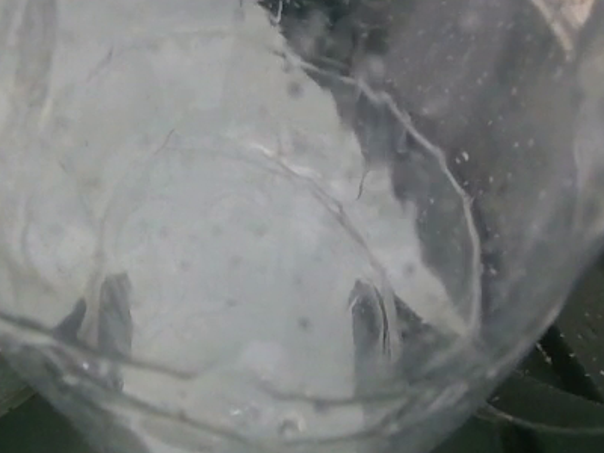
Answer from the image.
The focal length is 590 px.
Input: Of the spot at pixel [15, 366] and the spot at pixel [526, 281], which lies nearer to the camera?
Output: It looks like the spot at pixel [15, 366] is nearer.
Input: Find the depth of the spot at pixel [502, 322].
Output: It's roughly 31.7 centimeters from the lens.
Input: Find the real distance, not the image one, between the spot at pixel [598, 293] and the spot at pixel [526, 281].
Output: Straight line: 3.8 centimeters.
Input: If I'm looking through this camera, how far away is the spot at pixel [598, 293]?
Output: Roughly 32.5 centimeters.
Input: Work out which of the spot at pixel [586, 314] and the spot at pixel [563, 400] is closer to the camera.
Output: It looks like the spot at pixel [563, 400] is nearer.
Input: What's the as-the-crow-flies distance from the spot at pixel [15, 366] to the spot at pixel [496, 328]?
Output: 27.0 centimeters
